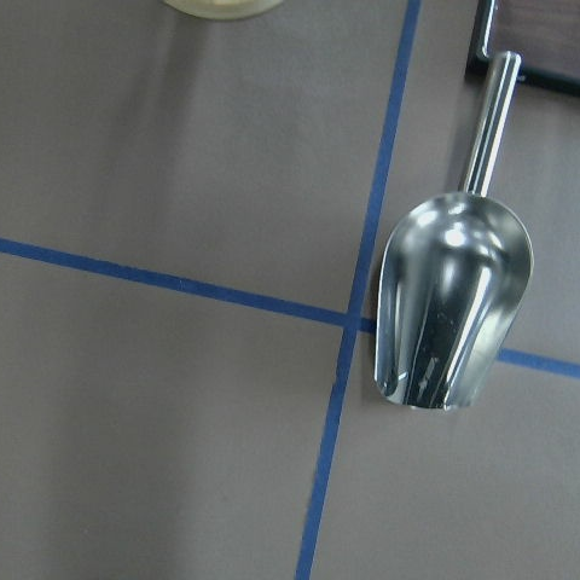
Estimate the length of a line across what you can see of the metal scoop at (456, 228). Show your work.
True span ≈ 8.2 cm
Edges: (411, 212), (532, 255)
Span in the image = √((532 − 411)² + (255 − 212)²) = 128 px
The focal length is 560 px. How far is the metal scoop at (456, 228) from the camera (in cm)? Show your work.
Depth = focal length × true span / span in the image = 560 × 8.2 / 128 = 35.9 cm
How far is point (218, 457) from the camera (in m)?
0.390
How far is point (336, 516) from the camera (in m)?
0.388
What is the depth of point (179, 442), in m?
0.390
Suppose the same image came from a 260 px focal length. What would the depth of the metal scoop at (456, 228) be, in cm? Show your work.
Depth = focal length × true span / span in the image = 260 × 8.2 / 128 = 16.7 cm
